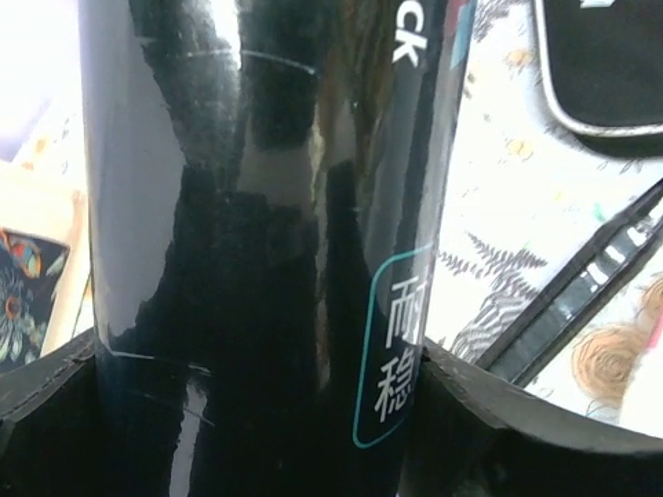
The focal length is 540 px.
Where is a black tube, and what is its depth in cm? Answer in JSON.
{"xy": [273, 62], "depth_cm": 6.6}
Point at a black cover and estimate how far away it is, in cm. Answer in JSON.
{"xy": [619, 35], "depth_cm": 28.7}
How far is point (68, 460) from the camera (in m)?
0.081
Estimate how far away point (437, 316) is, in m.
0.314
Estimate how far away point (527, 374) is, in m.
0.261
